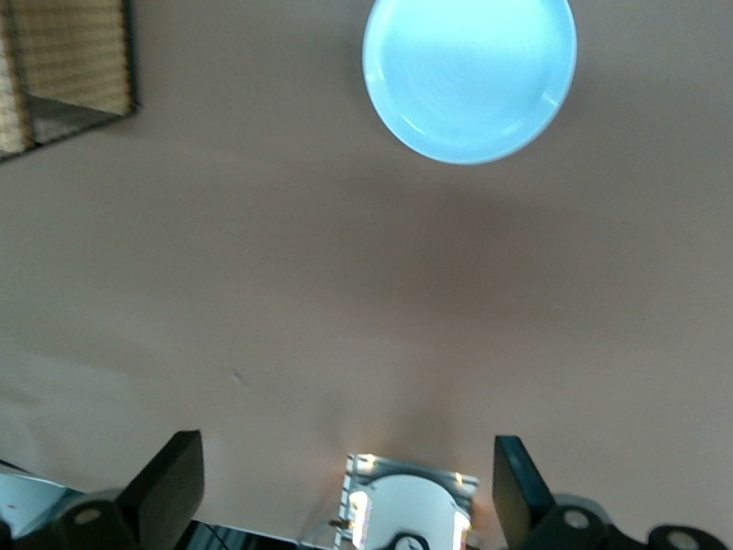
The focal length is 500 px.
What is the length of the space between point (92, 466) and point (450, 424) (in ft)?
2.078

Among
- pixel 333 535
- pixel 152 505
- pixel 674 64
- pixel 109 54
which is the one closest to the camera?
pixel 152 505

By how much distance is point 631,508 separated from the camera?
0.709m

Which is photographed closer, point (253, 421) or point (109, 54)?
point (109, 54)

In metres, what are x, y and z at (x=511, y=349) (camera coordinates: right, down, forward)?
(0.178, 0.092, 0.602)

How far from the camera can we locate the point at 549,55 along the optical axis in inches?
16.89

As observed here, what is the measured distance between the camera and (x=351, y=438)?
2.396 ft

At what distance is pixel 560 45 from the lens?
1.383 ft

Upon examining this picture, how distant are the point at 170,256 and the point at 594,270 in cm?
49.9

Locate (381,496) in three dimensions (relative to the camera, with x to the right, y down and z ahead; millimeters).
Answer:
(23, 322, 720)

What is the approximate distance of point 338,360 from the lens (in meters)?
0.658

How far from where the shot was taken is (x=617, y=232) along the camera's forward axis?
1.657 feet

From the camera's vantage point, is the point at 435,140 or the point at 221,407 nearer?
the point at 435,140

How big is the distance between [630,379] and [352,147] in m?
0.435

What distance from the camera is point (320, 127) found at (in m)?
0.505

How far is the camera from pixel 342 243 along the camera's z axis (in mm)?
569

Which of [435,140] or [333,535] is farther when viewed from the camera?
[333,535]

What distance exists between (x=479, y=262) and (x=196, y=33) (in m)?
0.372

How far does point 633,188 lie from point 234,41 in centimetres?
41.8

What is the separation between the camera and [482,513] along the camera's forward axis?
30.23 inches

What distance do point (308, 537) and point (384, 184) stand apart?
2.204 feet

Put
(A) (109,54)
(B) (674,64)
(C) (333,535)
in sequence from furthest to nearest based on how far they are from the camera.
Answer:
(C) (333,535)
(A) (109,54)
(B) (674,64)

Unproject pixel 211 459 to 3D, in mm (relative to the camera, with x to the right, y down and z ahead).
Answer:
(-249, 298, 810)
